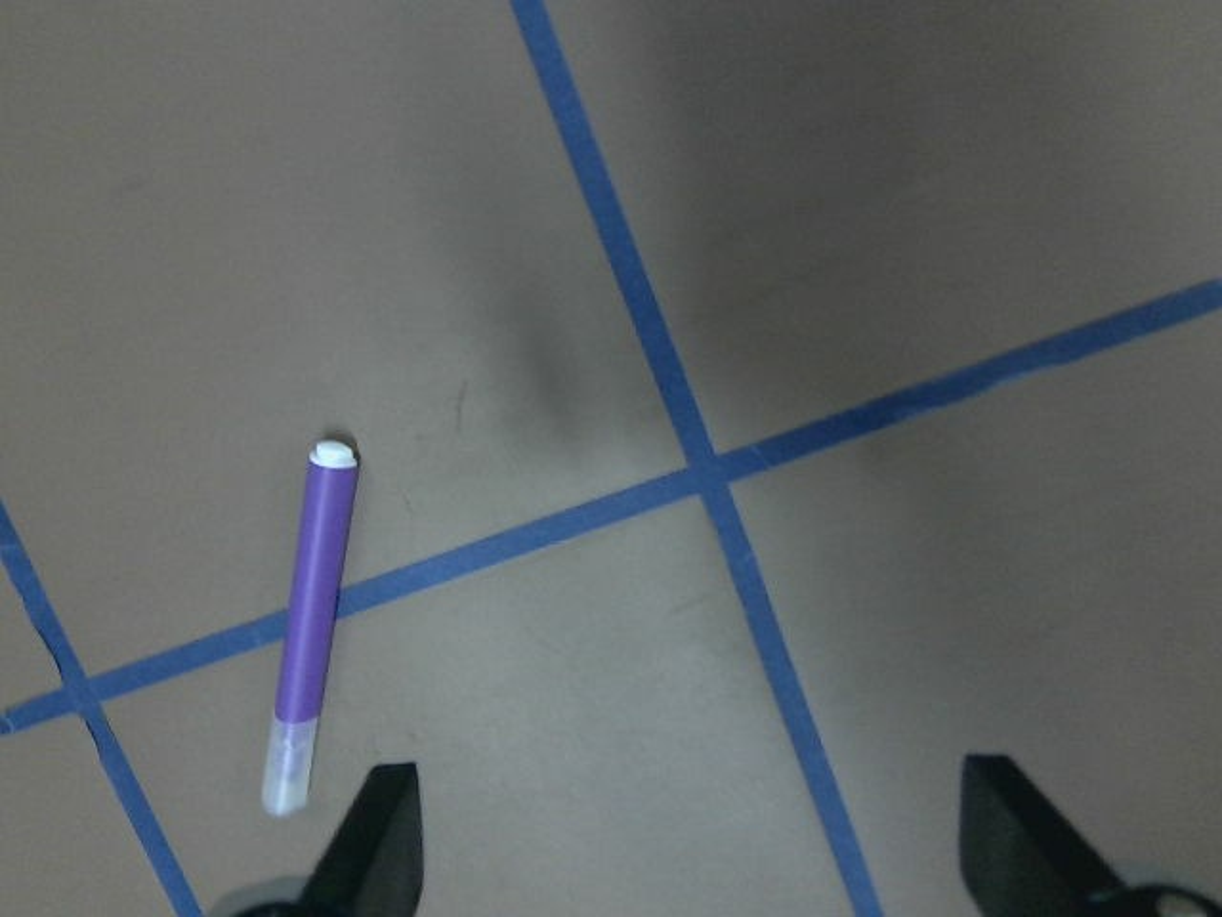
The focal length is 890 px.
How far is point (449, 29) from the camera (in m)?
0.278
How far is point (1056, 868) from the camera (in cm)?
11.4
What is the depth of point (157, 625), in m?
0.316
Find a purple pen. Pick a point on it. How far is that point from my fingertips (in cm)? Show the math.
Where the fingertips would meet: at (684, 779), depth ≈ 16.0 cm
Purple pen: at (333, 463), depth ≈ 29.3 cm
Forward = object depth - fingertip depth = 29.3 - 16.0 = 13.3 cm
Right of the fingertips ≈ -10.6 cm
Down from the fingertips ≈ -5.7 cm
Distance = √(forward² + right² + down²) = √(13.3² + (-10.6)² + (-5.7)²) = 17.9 cm
